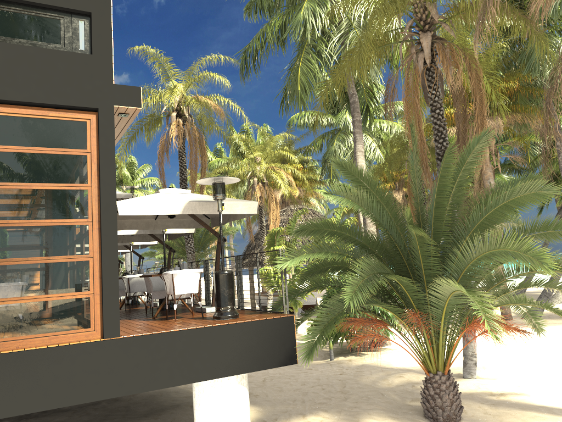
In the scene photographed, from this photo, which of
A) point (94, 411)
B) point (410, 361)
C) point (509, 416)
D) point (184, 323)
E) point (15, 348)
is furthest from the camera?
point (410, 361)

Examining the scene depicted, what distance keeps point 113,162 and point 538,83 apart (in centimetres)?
1905

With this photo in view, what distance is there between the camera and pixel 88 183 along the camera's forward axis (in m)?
6.22

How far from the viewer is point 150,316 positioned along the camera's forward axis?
29.4 feet

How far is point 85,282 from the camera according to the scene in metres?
6.04

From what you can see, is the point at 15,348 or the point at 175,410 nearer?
the point at 15,348

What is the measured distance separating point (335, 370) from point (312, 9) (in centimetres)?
1007

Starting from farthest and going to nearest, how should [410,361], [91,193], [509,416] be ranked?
[410,361] → [509,416] → [91,193]

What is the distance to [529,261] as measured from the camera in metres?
5.96

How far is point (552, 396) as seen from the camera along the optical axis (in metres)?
8.26

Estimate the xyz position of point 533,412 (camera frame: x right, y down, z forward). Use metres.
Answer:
(3.97, 3.31, 7.66)

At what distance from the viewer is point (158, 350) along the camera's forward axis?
6251 millimetres

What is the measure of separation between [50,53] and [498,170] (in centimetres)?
3301

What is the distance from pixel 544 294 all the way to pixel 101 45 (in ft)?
64.8

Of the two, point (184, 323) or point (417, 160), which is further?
point (417, 160)

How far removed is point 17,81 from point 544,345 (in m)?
14.5

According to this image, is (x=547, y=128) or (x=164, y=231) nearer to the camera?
(x=547, y=128)

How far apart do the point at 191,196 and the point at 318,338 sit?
134 inches

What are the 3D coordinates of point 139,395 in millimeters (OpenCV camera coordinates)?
(-3048, 4156, 10455)

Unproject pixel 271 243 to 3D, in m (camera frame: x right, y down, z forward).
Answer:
(-0.32, 1.47, 17.23)

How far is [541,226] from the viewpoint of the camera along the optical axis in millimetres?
7491

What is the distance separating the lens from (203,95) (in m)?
23.1

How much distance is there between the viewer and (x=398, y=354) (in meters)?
13.0
